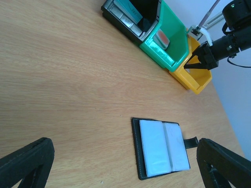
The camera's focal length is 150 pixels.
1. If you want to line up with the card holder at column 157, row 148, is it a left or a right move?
right
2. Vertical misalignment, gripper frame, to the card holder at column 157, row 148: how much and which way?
14.5 cm down
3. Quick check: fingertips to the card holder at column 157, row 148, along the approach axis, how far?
13.9 cm
